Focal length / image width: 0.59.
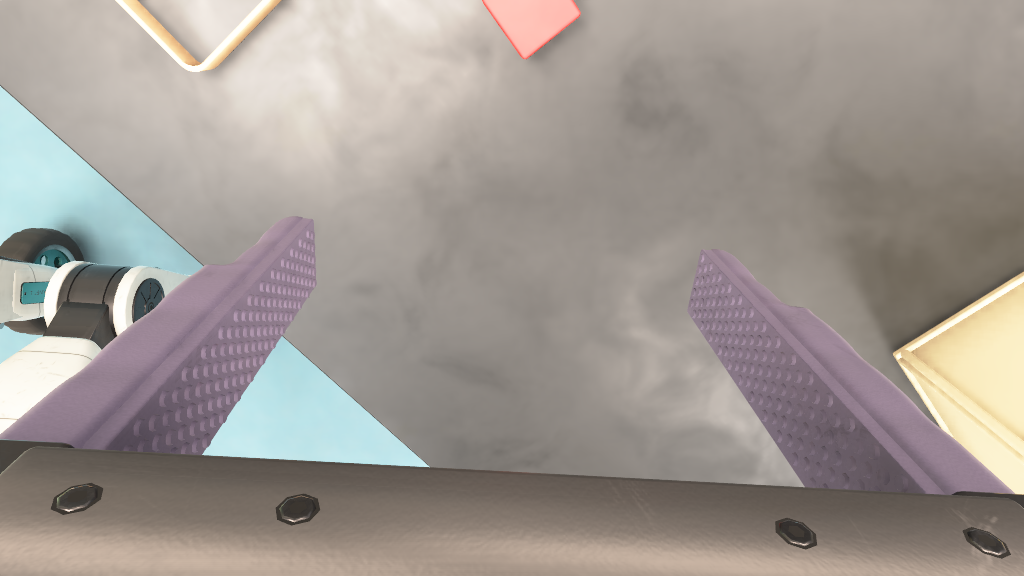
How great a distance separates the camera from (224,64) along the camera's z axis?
334 mm

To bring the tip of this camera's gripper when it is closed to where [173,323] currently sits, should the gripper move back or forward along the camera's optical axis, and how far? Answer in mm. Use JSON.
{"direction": "back", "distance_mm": 82}

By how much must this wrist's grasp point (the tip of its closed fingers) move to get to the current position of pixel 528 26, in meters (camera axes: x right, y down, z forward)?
(0.010, -0.123, 0.095)

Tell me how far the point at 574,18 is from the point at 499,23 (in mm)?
37

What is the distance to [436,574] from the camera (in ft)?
0.21

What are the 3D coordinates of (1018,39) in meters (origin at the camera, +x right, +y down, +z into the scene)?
(0.283, -0.139, 0.341)

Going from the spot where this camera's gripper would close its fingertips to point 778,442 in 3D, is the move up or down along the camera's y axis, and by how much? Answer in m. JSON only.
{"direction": "down", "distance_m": 0.045}

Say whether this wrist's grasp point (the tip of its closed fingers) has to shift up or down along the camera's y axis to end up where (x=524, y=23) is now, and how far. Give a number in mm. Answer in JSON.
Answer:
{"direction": "up", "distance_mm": 124}

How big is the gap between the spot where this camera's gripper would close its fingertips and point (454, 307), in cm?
19.2

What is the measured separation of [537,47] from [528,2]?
0.02m

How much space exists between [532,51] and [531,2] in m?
0.02

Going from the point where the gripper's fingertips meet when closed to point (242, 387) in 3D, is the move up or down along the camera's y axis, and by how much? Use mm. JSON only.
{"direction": "down", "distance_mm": 31}

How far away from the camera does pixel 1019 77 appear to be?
34.9 centimetres

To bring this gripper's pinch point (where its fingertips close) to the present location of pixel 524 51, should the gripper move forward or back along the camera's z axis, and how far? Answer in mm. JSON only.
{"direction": "forward", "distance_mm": 99}

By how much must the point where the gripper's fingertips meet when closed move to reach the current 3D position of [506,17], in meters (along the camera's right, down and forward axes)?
(-0.001, -0.126, 0.093)

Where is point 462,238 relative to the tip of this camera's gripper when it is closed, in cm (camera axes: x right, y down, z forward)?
(-2.9, -2.3, 16.9)

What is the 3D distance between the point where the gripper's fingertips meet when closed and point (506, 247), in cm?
17.3

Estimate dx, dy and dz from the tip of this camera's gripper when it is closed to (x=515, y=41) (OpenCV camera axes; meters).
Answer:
(0.003, -0.116, 0.097)

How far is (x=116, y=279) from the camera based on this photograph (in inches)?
33.19

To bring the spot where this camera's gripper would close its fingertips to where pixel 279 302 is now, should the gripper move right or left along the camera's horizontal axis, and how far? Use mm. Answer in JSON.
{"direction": "left", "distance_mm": 63}
